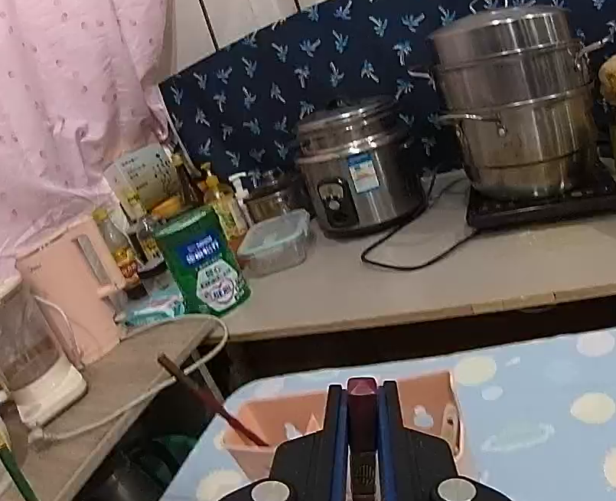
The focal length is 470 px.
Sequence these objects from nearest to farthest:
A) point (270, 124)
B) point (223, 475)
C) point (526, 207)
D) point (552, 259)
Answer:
1. point (223, 475)
2. point (552, 259)
3. point (526, 207)
4. point (270, 124)

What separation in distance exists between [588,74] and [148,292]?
3.359ft

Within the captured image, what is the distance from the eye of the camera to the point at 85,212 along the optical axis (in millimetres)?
1097

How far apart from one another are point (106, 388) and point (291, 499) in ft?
2.429

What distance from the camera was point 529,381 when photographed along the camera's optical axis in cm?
47.7

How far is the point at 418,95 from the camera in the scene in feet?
3.597

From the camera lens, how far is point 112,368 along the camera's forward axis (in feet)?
2.541

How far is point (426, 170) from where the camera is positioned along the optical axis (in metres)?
1.208

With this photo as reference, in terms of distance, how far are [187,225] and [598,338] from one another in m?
0.675

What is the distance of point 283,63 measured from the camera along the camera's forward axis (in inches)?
46.42

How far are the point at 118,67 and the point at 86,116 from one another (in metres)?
0.162

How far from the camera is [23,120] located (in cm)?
92.3

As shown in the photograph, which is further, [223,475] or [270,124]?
[270,124]

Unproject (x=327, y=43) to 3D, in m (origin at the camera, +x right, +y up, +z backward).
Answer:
(0.039, 0.519, -1.109)

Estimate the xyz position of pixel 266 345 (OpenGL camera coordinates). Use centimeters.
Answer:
(-7.1, -15.8, -78.7)

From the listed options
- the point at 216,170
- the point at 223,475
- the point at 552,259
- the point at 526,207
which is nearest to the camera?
the point at 223,475

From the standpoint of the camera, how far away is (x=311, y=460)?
87 millimetres

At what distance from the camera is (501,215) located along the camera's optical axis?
76.0 centimetres

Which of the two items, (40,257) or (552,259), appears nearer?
(552,259)

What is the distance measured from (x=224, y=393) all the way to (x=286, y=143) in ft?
2.329

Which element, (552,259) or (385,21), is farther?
(385,21)

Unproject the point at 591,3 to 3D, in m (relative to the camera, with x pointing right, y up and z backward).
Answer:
(0.620, 0.582, -0.832)

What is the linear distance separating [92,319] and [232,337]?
284 mm
